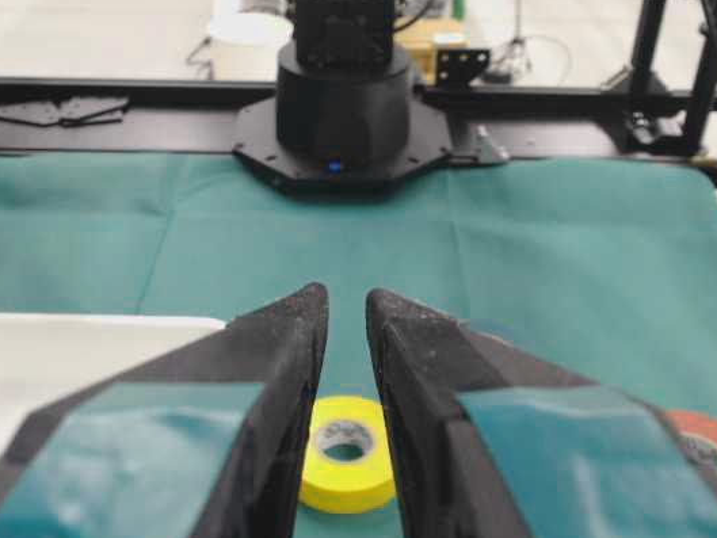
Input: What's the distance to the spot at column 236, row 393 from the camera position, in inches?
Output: The camera is 3 inches from the spot at column 236, row 393.
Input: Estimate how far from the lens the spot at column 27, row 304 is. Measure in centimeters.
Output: Approximately 61 centimeters.
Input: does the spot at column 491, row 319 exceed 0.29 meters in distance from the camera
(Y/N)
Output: Y
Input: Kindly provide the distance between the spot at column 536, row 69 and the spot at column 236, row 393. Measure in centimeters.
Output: Close to 326 centimeters.
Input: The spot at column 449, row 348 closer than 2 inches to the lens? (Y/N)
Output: N
